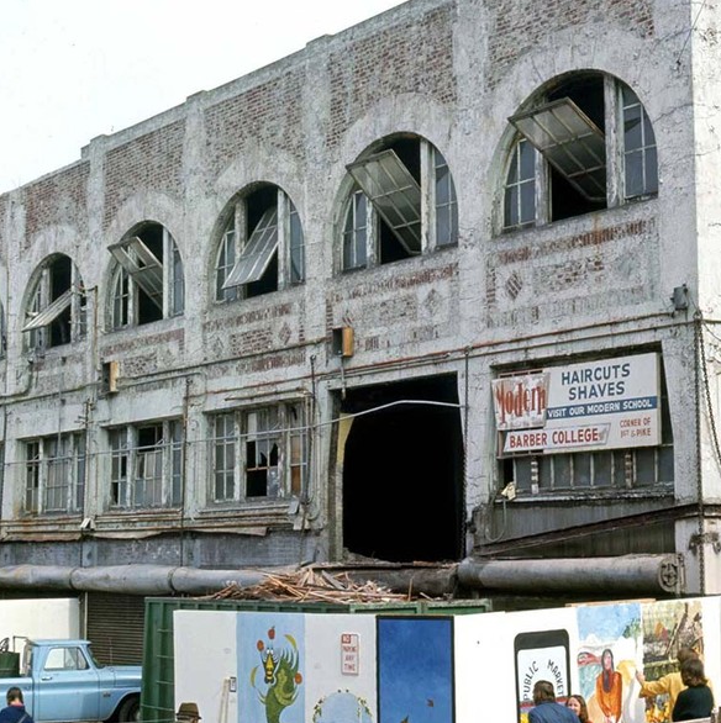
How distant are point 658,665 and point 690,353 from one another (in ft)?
14.3

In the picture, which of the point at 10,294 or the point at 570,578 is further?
the point at 10,294

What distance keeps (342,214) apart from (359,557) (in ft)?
19.9

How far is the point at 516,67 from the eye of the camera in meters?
22.1

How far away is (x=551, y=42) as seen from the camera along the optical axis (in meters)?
21.6

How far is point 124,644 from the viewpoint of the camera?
28.7 m

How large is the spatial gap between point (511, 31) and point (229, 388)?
908cm

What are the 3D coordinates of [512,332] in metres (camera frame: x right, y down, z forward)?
(2.30, -0.44, 21.63)

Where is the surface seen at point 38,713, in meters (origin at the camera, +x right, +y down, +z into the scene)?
(-5.35, 5.86, 23.32)

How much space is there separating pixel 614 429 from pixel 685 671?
5032 millimetres

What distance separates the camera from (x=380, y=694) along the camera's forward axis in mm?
14965

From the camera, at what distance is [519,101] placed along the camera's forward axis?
21945 mm

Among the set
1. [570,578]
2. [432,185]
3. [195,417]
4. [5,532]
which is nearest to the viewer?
[570,578]

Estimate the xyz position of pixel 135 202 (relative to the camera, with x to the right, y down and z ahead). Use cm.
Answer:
(-484, -341, 3056)

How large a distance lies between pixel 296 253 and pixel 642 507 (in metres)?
9.35

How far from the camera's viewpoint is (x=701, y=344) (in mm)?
18975

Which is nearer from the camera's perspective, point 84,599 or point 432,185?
point 432,185

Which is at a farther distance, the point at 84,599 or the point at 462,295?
the point at 84,599

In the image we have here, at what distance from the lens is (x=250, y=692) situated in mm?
16916

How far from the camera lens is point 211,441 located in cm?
2808

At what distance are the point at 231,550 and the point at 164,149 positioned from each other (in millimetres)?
8764

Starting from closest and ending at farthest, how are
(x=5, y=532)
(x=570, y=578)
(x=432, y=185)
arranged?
(x=570, y=578)
(x=432, y=185)
(x=5, y=532)

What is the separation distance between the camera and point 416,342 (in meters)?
23.3
